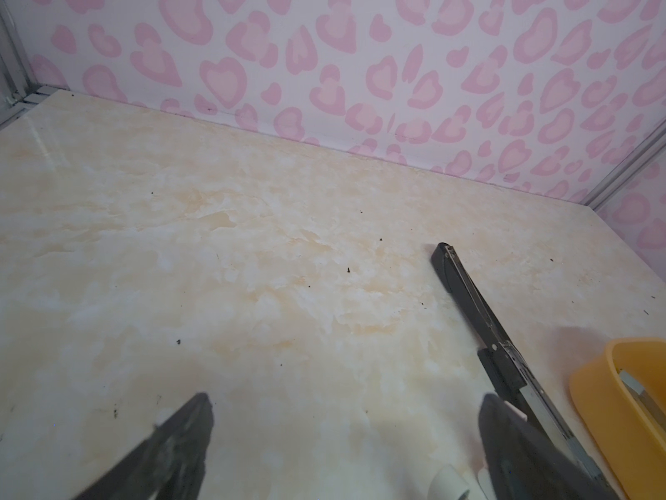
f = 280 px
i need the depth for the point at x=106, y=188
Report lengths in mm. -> I'd say 338 mm.
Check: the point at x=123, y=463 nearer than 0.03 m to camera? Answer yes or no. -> No
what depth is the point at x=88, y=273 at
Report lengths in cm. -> Somewhere near 26.8 cm.
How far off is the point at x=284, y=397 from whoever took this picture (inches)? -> Around 9.5 in.
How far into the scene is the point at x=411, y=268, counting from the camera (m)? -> Its depth is about 0.380 m.
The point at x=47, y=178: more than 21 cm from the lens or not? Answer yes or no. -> Yes
